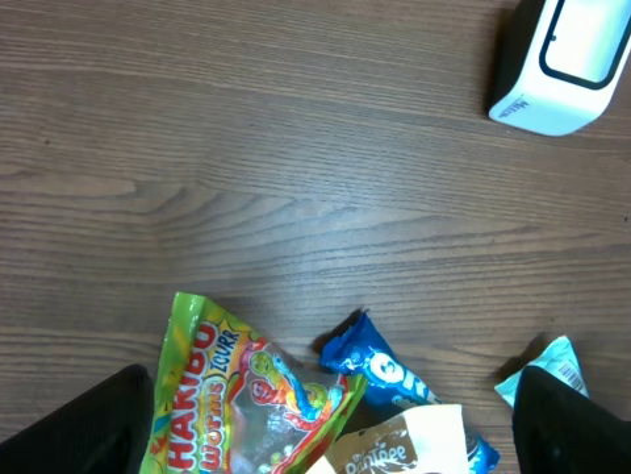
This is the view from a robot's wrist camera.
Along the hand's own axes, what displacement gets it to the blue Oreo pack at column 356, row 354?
Go 2.4 centimeters right, 16.6 centimeters down and 20.0 centimeters forward.
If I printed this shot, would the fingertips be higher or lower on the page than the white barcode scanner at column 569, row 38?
In the shot, the fingertips appear lower than the white barcode scanner at column 569, row 38.
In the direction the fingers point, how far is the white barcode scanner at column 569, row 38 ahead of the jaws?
31.5 centimeters.
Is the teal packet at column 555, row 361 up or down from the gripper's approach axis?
In gripper coordinates, pointing straight at the teal packet at column 555, row 361 requires the gripper to move down.
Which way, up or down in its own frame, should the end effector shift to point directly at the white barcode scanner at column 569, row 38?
Shift up.
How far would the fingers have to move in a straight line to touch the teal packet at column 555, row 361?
My estimate: 38.6 centimeters.
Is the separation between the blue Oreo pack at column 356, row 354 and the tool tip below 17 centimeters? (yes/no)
No.
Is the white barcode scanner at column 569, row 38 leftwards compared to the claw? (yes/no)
No.
